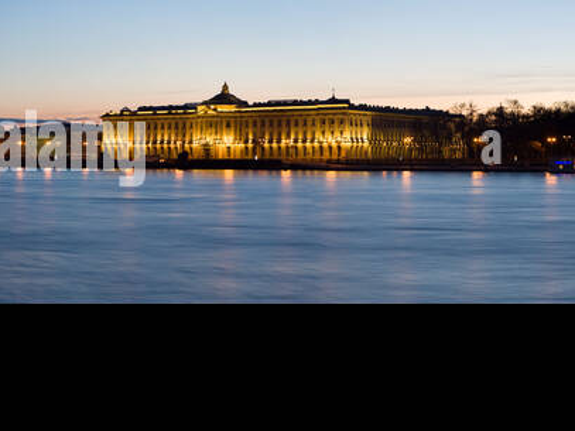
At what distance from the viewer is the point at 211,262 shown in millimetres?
20001

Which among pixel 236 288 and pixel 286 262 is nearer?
pixel 236 288

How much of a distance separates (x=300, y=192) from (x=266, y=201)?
1148 centimetres

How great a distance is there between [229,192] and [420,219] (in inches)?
948

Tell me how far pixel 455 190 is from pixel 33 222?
3536cm

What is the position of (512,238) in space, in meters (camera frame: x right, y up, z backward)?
(3.79, -0.39, -26.43)

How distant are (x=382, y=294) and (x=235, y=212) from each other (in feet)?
73.5

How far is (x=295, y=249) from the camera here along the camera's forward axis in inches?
918

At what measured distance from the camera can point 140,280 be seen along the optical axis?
17.1 metres

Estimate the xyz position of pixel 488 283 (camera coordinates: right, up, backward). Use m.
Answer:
(2.18, -0.75, -17.01)

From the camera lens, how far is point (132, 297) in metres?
15.0

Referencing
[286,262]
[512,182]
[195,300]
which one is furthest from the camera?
[512,182]

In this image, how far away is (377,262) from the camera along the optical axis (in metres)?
20.7

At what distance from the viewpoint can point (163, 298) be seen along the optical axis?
584 inches

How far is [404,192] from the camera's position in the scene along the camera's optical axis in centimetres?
5959

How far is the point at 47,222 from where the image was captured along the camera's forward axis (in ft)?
102

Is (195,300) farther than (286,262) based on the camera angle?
No

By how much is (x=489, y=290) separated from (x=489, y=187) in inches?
2125

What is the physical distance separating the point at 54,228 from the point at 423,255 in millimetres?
9251

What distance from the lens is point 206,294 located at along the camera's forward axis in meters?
15.2

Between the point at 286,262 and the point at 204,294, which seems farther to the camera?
the point at 286,262

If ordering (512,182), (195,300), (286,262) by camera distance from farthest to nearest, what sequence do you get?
1. (512,182)
2. (286,262)
3. (195,300)

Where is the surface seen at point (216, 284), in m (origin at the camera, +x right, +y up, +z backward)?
(-0.77, -0.76, -16.45)
